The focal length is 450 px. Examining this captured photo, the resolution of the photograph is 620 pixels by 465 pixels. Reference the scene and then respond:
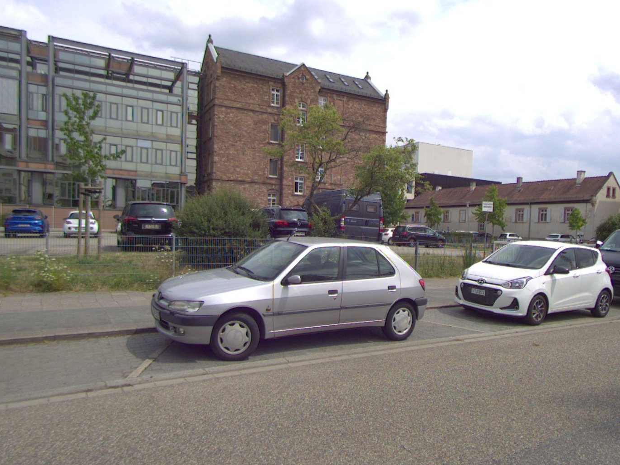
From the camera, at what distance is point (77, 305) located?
24.0ft

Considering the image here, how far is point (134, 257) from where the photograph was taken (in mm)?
12073

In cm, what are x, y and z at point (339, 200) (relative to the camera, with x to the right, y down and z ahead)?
(118, -123, 1786)

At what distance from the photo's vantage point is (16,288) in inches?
339

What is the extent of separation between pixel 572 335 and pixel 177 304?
6039mm

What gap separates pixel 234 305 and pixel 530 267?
5.87 metres

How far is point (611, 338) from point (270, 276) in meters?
5.44

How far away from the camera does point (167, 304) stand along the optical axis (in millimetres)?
5233

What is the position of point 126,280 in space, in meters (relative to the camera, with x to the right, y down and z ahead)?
(-4.06, 1.02, 9.97)

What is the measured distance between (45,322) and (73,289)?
2933 mm

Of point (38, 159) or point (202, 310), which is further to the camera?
point (38, 159)

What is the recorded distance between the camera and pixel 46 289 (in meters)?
8.70

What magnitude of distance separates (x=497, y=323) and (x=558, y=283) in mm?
1962

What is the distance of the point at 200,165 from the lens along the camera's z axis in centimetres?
5272

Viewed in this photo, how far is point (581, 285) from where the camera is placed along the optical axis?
9.06 meters

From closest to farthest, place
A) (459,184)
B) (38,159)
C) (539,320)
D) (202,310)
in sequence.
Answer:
(202,310) < (539,320) < (38,159) < (459,184)

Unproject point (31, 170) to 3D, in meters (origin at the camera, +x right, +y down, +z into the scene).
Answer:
(-25.24, -5.37, 41.37)

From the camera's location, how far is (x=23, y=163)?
40.9 metres

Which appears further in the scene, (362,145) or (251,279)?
(362,145)

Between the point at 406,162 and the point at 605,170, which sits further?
the point at 605,170

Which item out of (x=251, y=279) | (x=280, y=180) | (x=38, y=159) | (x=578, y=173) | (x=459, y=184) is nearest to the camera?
(x=251, y=279)

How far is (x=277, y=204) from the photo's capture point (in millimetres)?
52131

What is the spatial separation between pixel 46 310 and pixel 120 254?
5398 millimetres
